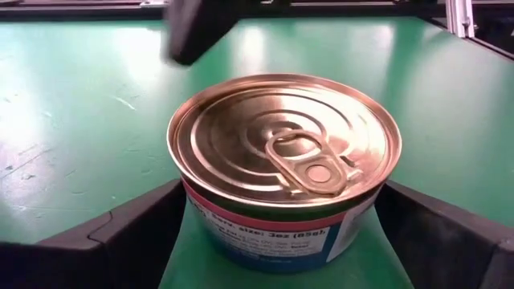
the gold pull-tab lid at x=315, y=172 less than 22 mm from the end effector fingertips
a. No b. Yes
a

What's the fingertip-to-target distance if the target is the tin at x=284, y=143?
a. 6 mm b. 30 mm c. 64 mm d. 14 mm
b

